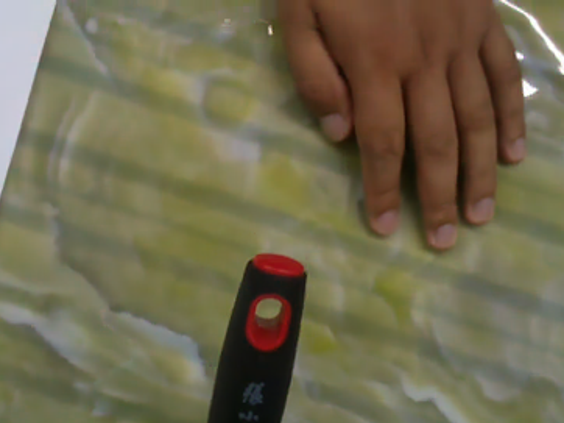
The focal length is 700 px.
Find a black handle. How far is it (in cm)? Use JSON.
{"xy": [264, 327], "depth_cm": 22.7}
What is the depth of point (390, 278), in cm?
37.5
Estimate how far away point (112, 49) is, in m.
0.368
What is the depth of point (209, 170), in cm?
37.1
